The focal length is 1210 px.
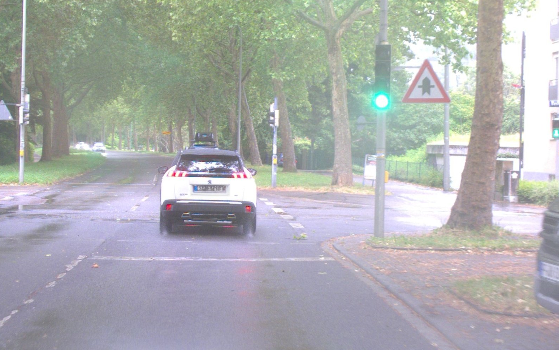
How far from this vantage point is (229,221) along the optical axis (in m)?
21.7

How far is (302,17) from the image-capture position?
50.7m

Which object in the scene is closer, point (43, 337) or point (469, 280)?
point (43, 337)

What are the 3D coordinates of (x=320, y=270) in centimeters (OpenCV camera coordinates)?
(53, 121, 1551)

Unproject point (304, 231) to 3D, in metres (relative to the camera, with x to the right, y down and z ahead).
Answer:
(0.48, 1.07, 23.20)

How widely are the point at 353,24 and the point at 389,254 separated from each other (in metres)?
27.3

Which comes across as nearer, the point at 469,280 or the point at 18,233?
the point at 469,280

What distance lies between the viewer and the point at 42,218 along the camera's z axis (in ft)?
82.3

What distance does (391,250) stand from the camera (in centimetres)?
1829

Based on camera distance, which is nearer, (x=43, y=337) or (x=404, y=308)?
(x=43, y=337)

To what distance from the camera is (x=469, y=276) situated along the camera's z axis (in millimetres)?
14911

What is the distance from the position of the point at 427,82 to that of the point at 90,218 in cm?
896

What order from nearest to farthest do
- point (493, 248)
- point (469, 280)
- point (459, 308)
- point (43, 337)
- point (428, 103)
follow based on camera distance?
point (43, 337)
point (459, 308)
point (469, 280)
point (493, 248)
point (428, 103)

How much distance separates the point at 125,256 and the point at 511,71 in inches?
319

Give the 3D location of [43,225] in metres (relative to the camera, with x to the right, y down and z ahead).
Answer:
(-4.49, 0.96, 22.94)

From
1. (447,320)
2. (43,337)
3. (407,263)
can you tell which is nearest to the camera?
(43,337)

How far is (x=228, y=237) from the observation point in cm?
2131

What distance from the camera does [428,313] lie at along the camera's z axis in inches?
452

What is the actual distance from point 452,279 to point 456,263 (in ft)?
7.09

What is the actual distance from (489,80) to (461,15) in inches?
636

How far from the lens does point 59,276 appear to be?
14.3 m

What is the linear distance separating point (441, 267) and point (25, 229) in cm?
911

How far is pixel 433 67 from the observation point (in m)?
19.9
